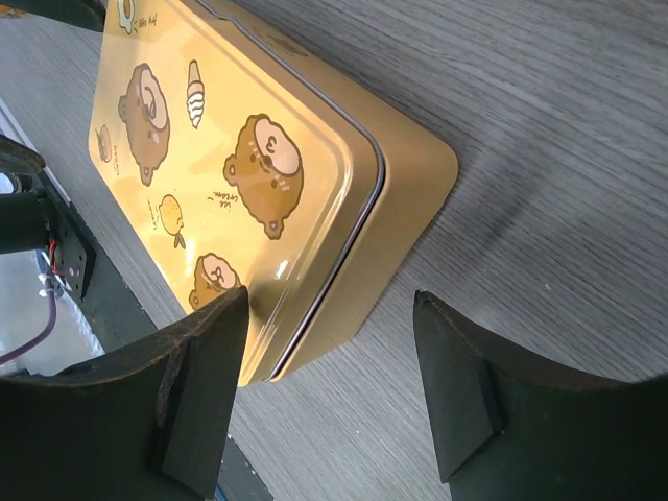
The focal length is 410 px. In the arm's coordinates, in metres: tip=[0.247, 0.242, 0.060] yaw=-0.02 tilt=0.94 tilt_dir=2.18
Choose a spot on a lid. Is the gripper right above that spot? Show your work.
Lid: pixel (223, 157)
Where the gripper would land: (327, 299)
Offset right in the picture ≈ -0.037 m
Offset up in the picture ≈ 0.051 m
Picture right, in the arm's axes = (cos(yaw), sin(yaw)) = (cos(-0.02), sin(-0.02)) = (1.000, -0.020)
Picture up, in the arm's axes = (-sin(yaw), cos(yaw)) = (0.020, 1.000)
Move = offset right × picture right + offset up × picture up = -0.037 × (1.000, -0.020) + 0.051 × (0.020, 1.000) = (-0.036, 0.052) m
New position = tip + move = (0.247, 0.242) + (-0.036, 0.052) = (0.211, 0.294) m
Distance to move = √((-0.036)² + 0.052²) = 0.063 m
Lined up (within 0.02 m)? 0.063 ≥ 0.02, so no
